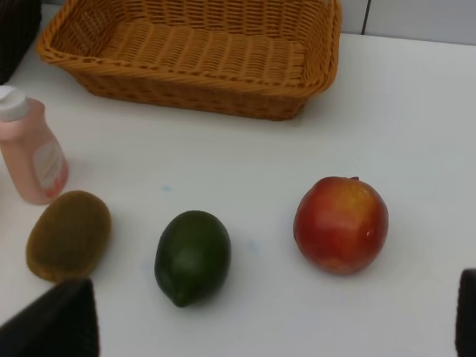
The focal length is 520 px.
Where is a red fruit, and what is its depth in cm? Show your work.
Position in the image: (340, 228)
Edges: (316, 263), (368, 185)
Apparent span = √((368 - 316)² + (263 - 185)²) = 94 px
Actual span ≈ 7.5 cm
Depth = focal length · actual span / apparent span = 520 · 7.5 / 94 = 41.5 cm
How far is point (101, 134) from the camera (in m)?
0.55
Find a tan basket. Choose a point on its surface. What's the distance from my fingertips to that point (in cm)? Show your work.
Where the fingertips would meet: pixel (281, 302), depth ≈ 12.0 cm
Tan basket: pixel (171, 38), depth ≈ 64.7 cm
Ahead = object depth - fingertip depth = 64.7 - 12.0 = 52.7 cm
Right of the fingertips ≈ -11.5 cm
Down from the fingertips ≈ -18.8 cm
Total distance = √(ahead² + right² + down²) = √(52.7² + (-11.5)² + (-18.8)²) = 57.1 cm
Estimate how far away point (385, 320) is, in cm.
41.4
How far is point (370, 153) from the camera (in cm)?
54.3
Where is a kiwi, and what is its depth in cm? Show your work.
Position in the image: (68, 239)
Edges: (49, 279), (91, 195)
Apparent span = √((91 - 49)² + (279 - 195)²) = 94 px
Actual span ≈ 7.4 cm
Depth = focal length · actual span / apparent span = 520 · 7.4 / 94 = 40.9 cm
